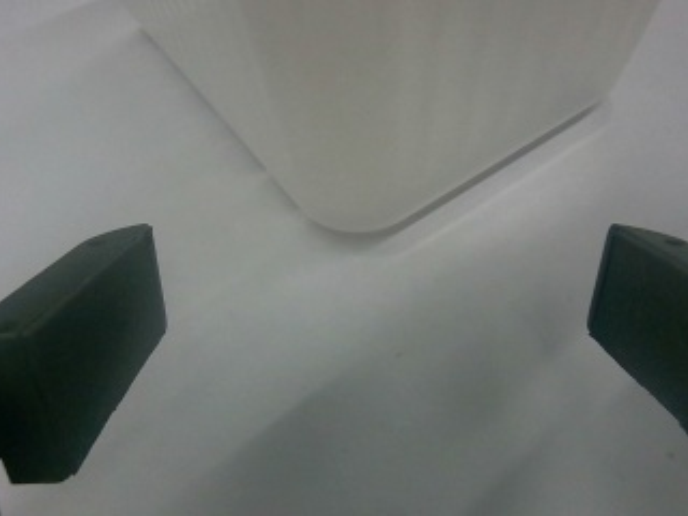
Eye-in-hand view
What's the depth to point (656, 287)? Answer: 71mm
For this image, determine the depth of point (663, 379). Answer: 74mm
What's the z-distance of point (413, 495) from the camera? Answer: 105mm
Please tell me the depth of point (41, 489) as seen from the camera. Answer: 115mm
If I drew a straight line from point (521, 63) to point (413, 495), how long would it be? Answer: 111mm
Tell me how far it is between point (663, 379) and point (665, 452). Answer: 45mm
Point (661, 115) and point (665, 452): which of them is farther from the lens? Answer: Point (661, 115)
